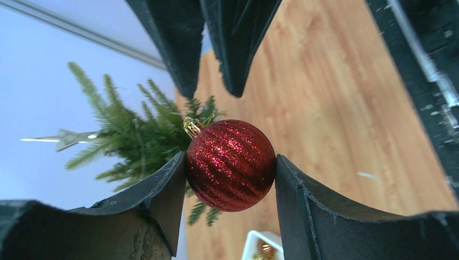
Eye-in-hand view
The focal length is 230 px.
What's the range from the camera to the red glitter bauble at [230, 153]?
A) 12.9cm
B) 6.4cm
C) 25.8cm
A
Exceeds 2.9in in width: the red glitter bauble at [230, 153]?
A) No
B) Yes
A
